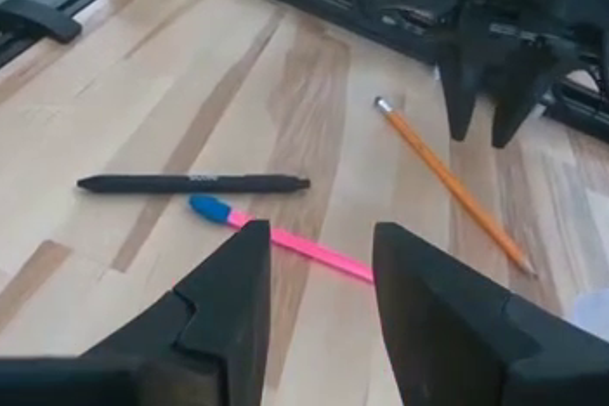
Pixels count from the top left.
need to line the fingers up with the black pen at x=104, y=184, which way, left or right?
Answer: Left
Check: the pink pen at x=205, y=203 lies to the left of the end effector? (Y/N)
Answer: Y
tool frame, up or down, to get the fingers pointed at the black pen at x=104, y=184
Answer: Down
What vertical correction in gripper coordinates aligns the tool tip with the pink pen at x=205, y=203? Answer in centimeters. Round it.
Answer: Down 9 cm
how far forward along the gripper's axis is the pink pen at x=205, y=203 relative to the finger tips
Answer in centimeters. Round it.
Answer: 20 cm
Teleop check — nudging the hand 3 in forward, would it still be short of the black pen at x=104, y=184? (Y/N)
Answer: Y
